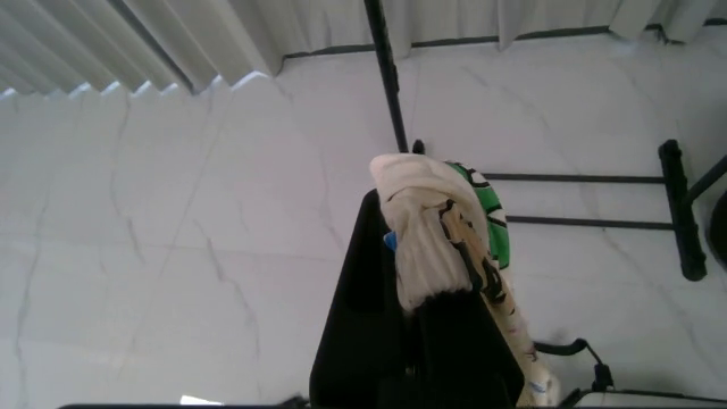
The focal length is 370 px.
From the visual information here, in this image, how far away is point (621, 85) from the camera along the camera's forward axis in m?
1.205

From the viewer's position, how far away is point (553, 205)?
106.9 centimetres

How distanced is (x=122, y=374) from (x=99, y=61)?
4.284 feet

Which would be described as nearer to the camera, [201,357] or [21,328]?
[201,357]

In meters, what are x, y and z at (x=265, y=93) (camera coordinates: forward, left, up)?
(1.564, 0.404, 0.477)

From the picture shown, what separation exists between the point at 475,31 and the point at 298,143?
0.796 metres

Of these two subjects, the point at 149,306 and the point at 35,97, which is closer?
the point at 149,306

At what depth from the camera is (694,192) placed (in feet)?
2.974

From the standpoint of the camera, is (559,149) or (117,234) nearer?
(559,149)

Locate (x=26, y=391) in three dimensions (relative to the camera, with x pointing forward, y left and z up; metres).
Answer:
(1.162, 1.055, -0.585)

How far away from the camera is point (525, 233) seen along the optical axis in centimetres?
105.0

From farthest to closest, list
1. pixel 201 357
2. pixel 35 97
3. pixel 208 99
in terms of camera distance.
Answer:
pixel 35 97
pixel 208 99
pixel 201 357

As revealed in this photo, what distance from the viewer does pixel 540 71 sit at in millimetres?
1305

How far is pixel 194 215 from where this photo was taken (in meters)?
1.349

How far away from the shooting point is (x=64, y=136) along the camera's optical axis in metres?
1.730

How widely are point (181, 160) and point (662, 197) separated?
1.637m

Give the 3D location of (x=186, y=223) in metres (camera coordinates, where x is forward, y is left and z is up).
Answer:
(1.340, 0.632, -0.062)

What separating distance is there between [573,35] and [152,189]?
169.6 cm

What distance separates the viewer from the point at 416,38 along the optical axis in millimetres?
1460

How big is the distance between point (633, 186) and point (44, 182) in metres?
2.243

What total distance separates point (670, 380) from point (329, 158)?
1108 millimetres

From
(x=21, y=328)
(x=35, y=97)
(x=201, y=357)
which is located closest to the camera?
(x=201, y=357)

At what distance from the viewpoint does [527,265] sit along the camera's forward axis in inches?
39.74
